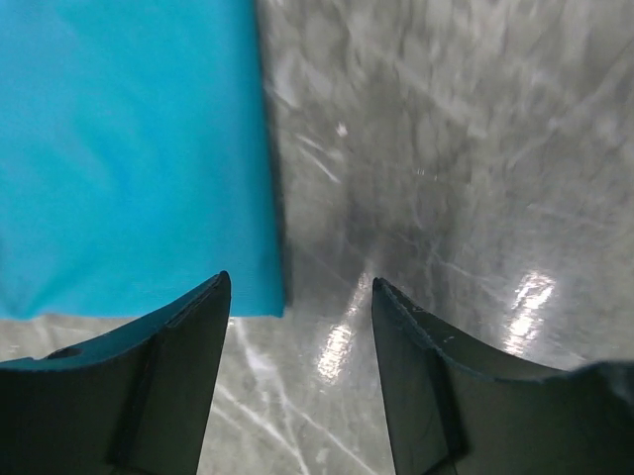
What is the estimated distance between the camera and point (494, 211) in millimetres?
158

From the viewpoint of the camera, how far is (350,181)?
0.573 ft

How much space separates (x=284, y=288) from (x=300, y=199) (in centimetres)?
4.4

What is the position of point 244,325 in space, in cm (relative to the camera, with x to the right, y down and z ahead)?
(-3.7, 4.4, 19.8)

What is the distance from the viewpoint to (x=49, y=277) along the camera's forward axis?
230 mm

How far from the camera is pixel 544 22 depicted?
0.146 metres

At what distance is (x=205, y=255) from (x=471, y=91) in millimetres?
144

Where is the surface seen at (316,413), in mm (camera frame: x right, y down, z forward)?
(0, 86, 191)

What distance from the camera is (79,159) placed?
0.695 feet

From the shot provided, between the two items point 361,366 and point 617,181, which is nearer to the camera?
point 617,181

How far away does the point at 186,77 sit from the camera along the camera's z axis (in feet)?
0.625

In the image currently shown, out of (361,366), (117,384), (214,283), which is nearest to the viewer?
(117,384)

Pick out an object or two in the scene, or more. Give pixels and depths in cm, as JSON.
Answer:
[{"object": "teal t-shirt", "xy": [129, 148], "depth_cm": 20.3}]

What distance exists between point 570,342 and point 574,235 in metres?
0.043

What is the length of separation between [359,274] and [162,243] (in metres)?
0.105

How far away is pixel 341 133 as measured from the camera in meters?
0.174

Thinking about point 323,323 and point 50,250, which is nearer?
point 323,323

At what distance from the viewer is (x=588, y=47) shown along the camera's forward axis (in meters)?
0.143
